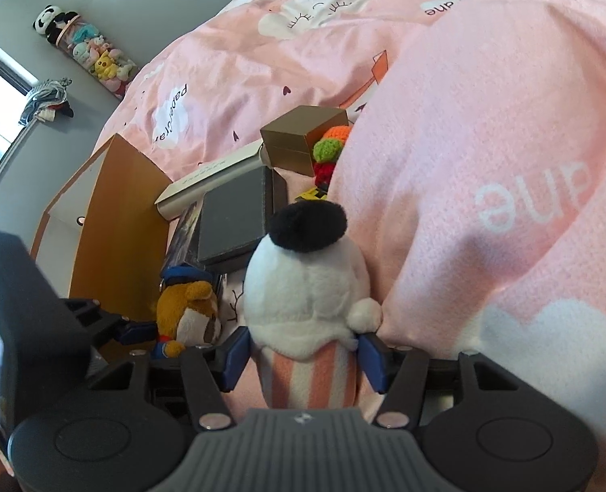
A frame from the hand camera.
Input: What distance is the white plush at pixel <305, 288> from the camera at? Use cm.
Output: The white plush at pixel <305, 288> sits about 11.6 centimeters away.
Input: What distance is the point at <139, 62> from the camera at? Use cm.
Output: The point at <139, 62> sits about 161.8 centimeters away.
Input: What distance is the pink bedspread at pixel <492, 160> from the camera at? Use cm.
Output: The pink bedspread at pixel <492, 160> sits about 8.2 centimeters away.
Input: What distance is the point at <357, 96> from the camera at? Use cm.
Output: The point at <357, 96> sits about 28.4 centimeters away.
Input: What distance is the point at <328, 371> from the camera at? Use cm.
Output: The point at <328, 371> sits about 11.3 centimeters away.
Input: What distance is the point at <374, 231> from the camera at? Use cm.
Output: The point at <374, 231> sits about 15.9 centimeters away.
